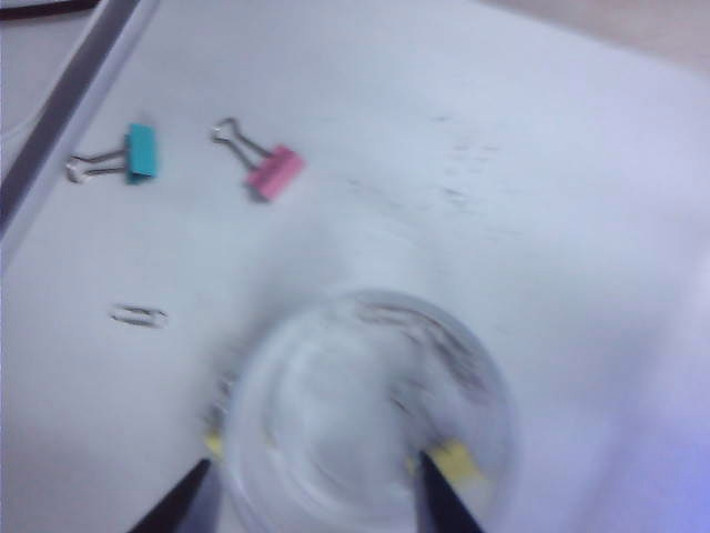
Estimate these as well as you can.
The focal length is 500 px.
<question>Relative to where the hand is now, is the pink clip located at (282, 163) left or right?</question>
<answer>left</answer>
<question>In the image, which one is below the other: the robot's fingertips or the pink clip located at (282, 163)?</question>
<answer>the robot's fingertips</answer>
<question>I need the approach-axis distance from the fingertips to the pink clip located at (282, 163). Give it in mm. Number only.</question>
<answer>170</answer>
